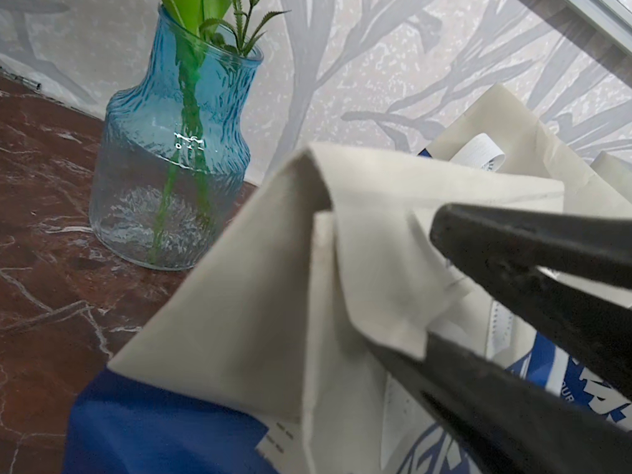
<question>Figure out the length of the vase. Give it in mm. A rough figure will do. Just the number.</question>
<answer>190</answer>
